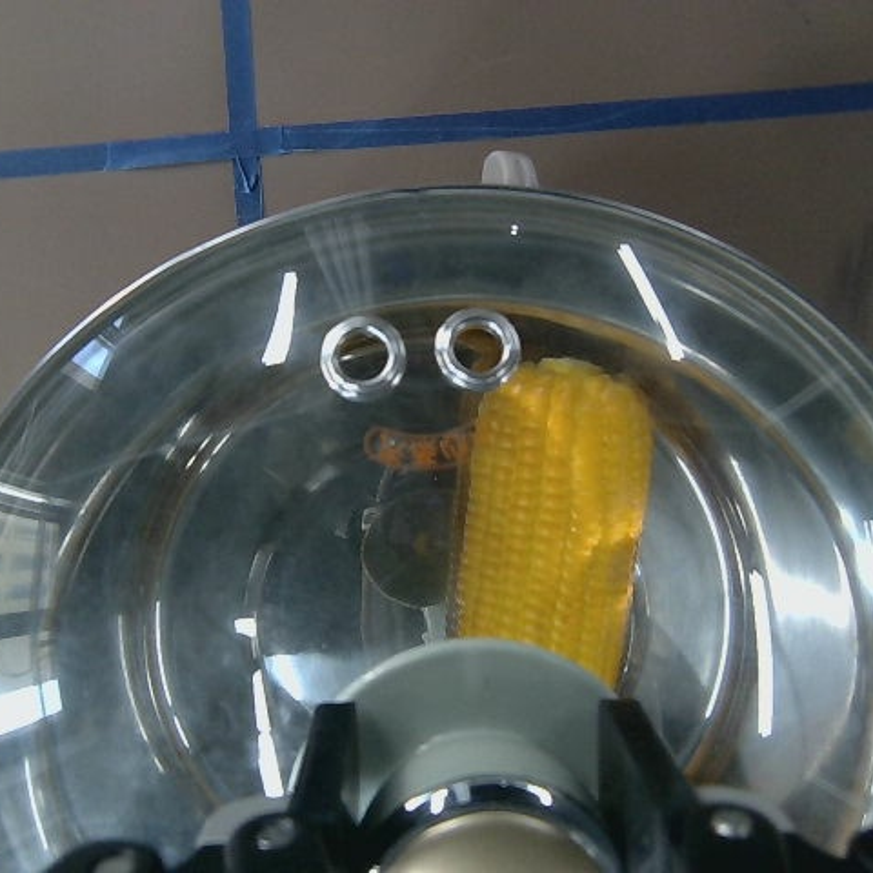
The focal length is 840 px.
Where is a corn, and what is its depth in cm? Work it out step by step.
Position in the image: (561, 459)
Opposite edges: (467, 504), (641, 530)
Size in pixels = √((641 − 467)² + (530 − 504)²) = 176 px
True size ≈ 4.9 cm
Distance from the camera = focal length × true size ÷ size in pixels = 840 × 4.9 ÷ 176 = 23.4 cm
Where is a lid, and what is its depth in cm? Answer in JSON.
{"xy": [200, 526], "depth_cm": 25.1}
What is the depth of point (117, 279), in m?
0.310
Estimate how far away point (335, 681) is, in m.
0.288
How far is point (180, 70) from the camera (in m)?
0.303
